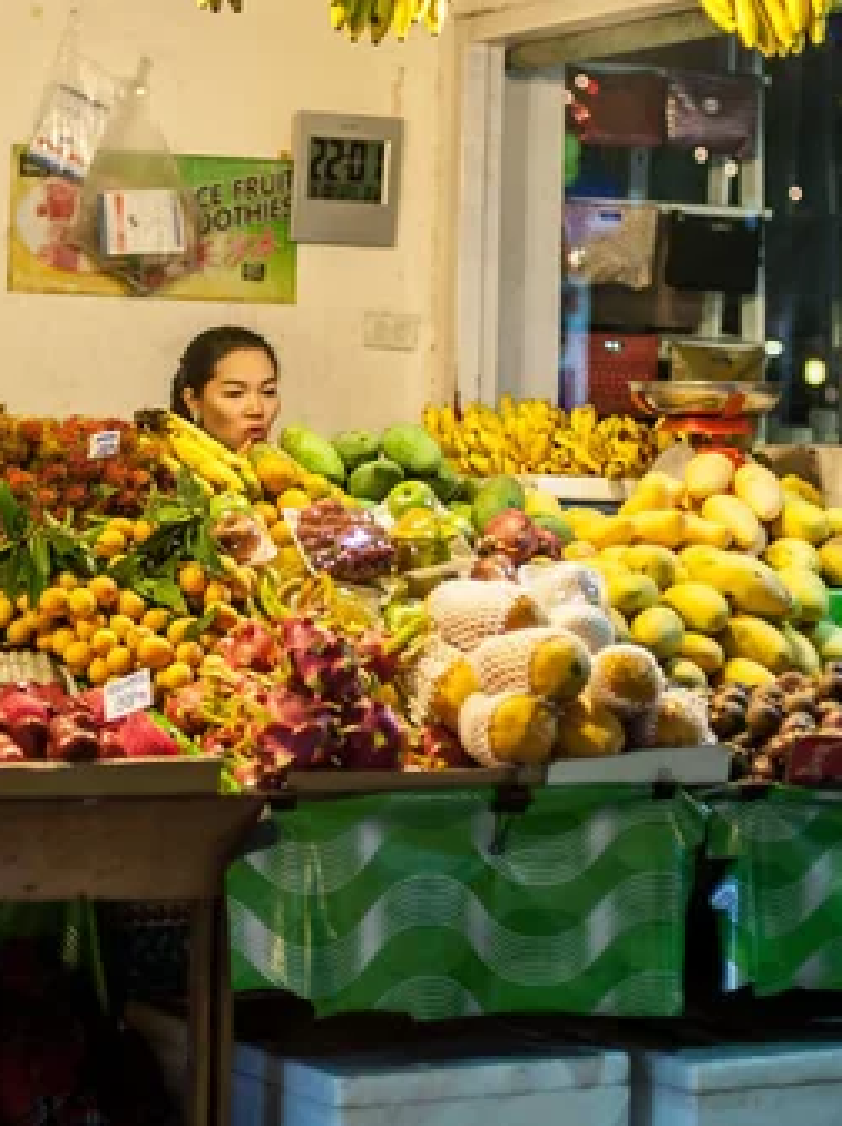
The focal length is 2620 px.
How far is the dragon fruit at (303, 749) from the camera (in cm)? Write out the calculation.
Edge pixels: (258, 741), (338, 736)
Physical size ≈ 14.9 cm
Apparent size = sqrt((338 - 258)^2 + (741 - 736)^2) = 80 px
Depth = focal length * physical size / apparent size = 2620 * 14.9 / 80 = 488.0 cm
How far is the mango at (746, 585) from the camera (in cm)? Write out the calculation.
Edge pixels: (699, 551), (785, 617)
Physical size ≈ 25.3 cm
Apparent size = sqrt((785 - 699)^2 + (617 - 551)^2) = 108 px
Depth = focal length * physical size / apparent size = 2620 * 25.3 / 108 = 613.8 cm
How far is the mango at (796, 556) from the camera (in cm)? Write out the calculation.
Edge pixels: (762, 555), (822, 565)
Physical size ≈ 15.1 cm
Apparent size = sqrt((822 - 762)^2 + (565 - 555)^2) = 61 px
Depth = focal length * physical size / apparent size = 2620 * 15.1 / 61 = 648.6 cm
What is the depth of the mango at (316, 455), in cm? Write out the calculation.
Edge pixels: (279, 434), (346, 474)
Physical size ≈ 20.4 cm
Apparent size = sqrt((346 - 279)^2 + (474 - 434)^2) = 78 px
Depth = focal length * physical size / apparent size = 2620 * 20.4 / 78 = 685.2 cm
